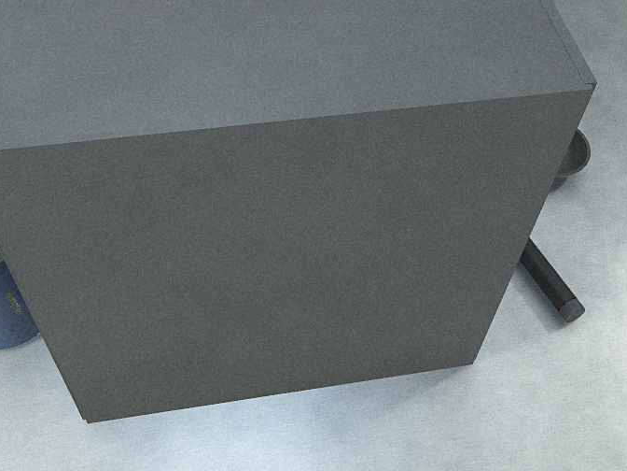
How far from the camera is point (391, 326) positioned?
54.9 centimetres

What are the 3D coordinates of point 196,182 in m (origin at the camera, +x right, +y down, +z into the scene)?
(-0.057, -0.026, 0.390)

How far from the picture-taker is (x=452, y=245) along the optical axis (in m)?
0.478

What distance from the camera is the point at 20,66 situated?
14.94 inches

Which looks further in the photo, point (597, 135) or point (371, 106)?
point (597, 135)

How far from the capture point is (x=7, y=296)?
56.7cm

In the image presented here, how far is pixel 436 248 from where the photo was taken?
1.567 feet

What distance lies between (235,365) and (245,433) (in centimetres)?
6.3

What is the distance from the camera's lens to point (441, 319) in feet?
1.816

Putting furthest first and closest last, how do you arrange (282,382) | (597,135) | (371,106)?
(597,135)
(282,382)
(371,106)

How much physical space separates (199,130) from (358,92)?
0.078m

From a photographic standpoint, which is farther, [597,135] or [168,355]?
[597,135]

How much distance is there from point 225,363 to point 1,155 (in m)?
0.243

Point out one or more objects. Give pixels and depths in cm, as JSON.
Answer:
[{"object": "marker", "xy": [550, 282], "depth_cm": 65.3}]

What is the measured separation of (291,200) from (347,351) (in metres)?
0.187

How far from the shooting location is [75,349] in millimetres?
497

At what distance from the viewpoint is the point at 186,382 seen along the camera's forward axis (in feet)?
1.841

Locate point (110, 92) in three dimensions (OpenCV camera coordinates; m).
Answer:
(-0.094, -0.066, 0.372)
